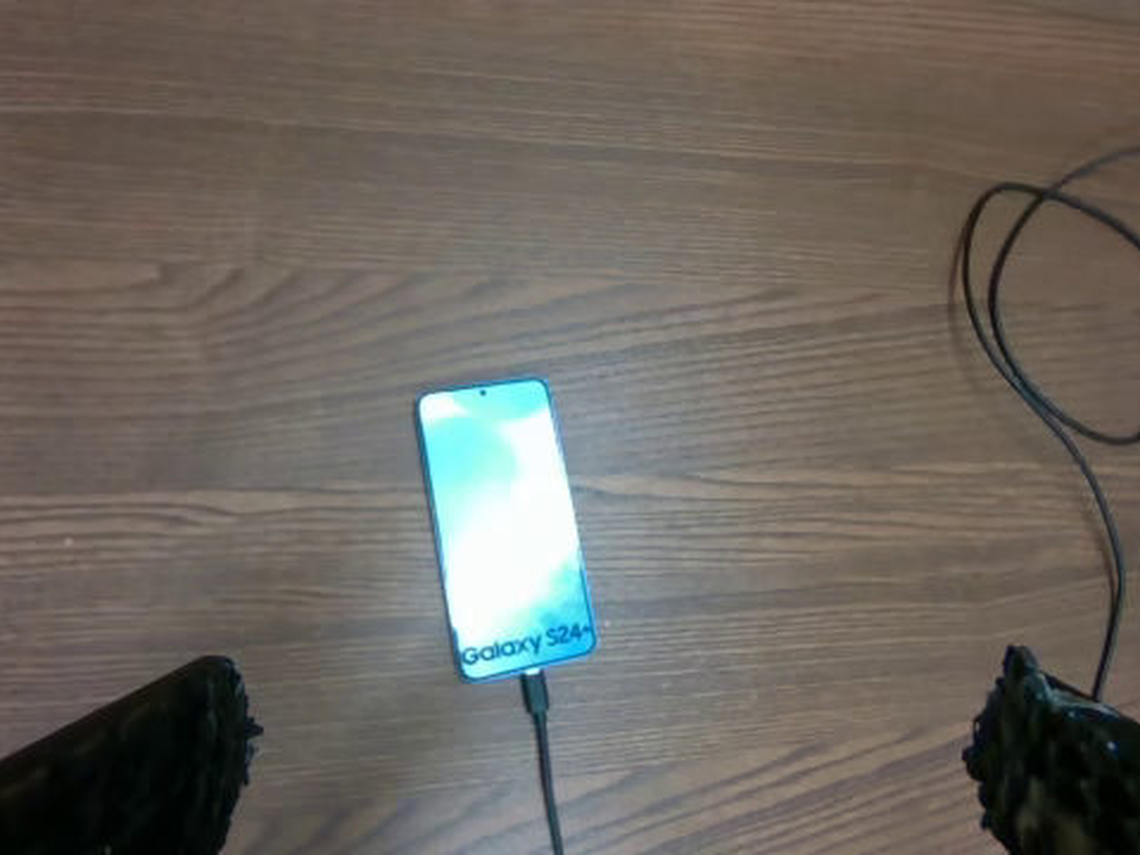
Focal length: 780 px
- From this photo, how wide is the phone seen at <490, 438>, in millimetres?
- 76 mm
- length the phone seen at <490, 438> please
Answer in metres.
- 0.156 m
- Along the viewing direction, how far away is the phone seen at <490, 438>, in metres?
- 0.429 m
